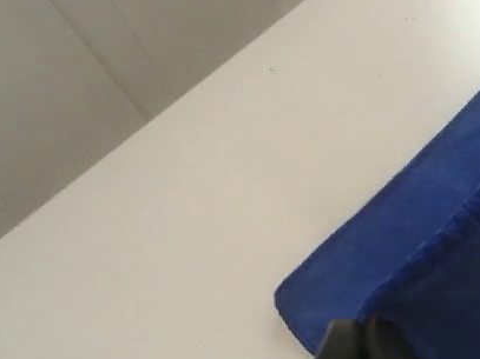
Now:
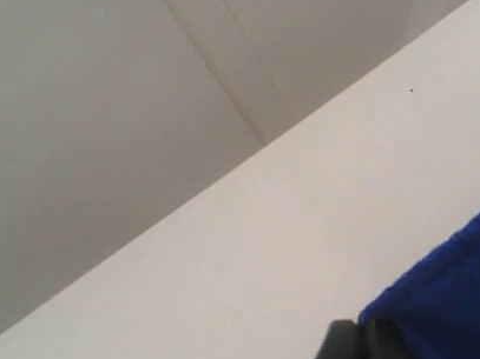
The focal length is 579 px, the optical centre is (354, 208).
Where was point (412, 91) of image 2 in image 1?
[272, 72]
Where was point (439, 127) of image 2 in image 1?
[293, 101]
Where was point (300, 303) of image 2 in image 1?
[190, 243]
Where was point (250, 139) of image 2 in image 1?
[137, 115]
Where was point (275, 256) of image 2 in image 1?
[167, 209]
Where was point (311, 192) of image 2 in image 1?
[194, 157]
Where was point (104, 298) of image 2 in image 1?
[19, 256]
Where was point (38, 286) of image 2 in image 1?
out of view
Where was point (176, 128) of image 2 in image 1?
[68, 109]
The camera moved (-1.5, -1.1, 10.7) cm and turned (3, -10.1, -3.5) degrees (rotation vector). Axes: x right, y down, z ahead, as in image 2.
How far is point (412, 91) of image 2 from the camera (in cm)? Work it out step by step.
Match in image 1: (272, 72)
Lens distortion: small
Without the rotation = (272, 72) rotated by (-3, 10.1, 3.5) degrees = (382, 103)
Parallax in x = 382 - 412 = -30 px
Pixels from centre = 382 - 354 = 28 px
Depth = (focal length * move right - pixels from centre * move ahead) / parallax = (579 * (-1.5) - 28 * 10.7) / (-30) = (-868.5 - 299.6) / (-30) = -1168.1 / (-30) = 38.9 cm
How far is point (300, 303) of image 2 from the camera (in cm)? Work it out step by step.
Match in image 1: (190, 243)
Lens distortion: small
Without the rotation = (190, 243) rotated by (-3, 10.1, 3.5) degrees = (293, 265)
Parallax in y = 265 - 303 = -38 px
Pixels from centre = 265 - 208 = 57 px
Depth = (focal length * move down - pixels from centre * move ahead) / parallax = (579 * (-1.1) - 57 * 10.7) / (-38) = (-636.9 - 609.9) / (-38) = -1246.8 / (-38) = 32.8 cm
